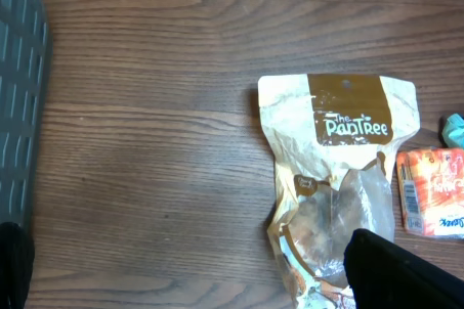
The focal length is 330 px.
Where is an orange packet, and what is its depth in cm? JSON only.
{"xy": [435, 177], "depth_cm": 29.1}
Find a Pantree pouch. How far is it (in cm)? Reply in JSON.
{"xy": [340, 119], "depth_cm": 28.0}
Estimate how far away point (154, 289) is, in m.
0.313
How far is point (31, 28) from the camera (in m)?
0.276
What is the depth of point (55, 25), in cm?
34.7
